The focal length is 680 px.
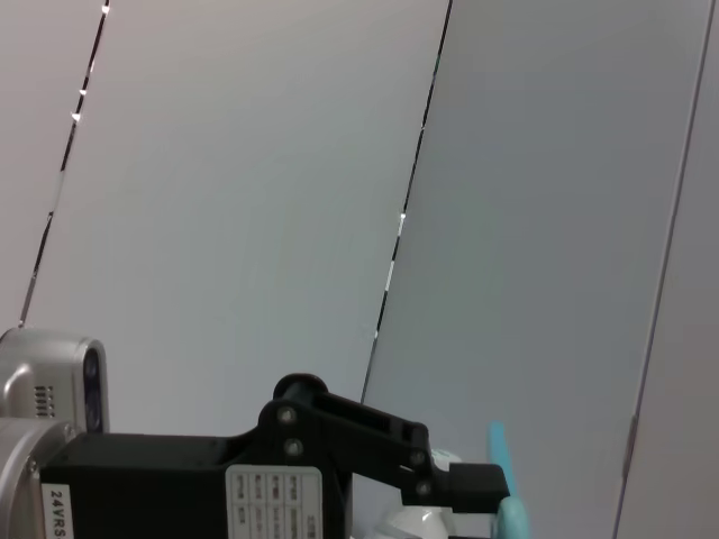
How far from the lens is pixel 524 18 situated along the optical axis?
0.763 meters

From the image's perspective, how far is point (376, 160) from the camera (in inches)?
33.91

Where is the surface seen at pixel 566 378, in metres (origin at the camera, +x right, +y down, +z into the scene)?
(0.173, 0.094, 0.594)

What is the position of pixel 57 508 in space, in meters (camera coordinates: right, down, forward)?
(-0.090, 0.069, 0.199)

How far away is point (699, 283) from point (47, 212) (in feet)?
1.968

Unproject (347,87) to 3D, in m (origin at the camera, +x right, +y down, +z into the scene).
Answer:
(-0.024, -0.227, 0.838)

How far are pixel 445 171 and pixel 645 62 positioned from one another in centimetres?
27.5

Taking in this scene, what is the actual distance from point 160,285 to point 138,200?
94 millimetres

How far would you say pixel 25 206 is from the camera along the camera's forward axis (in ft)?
2.236

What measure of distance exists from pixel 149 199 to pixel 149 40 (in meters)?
0.167

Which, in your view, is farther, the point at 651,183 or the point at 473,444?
the point at 473,444

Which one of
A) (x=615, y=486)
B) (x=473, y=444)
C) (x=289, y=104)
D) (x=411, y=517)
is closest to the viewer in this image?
(x=411, y=517)

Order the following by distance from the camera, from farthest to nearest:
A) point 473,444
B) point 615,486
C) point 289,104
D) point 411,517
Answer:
1. point 289,104
2. point 473,444
3. point 615,486
4. point 411,517

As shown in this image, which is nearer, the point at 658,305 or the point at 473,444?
the point at 658,305

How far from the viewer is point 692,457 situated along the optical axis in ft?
1.586

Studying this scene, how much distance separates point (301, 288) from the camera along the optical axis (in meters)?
0.822

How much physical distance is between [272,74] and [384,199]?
205 mm

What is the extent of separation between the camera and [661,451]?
19.86 inches

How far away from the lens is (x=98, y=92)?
0.707 meters

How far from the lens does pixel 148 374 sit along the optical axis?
74.4 cm

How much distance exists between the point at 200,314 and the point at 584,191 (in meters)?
0.429

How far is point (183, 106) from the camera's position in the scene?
74.7cm

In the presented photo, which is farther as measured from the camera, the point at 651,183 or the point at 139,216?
the point at 139,216
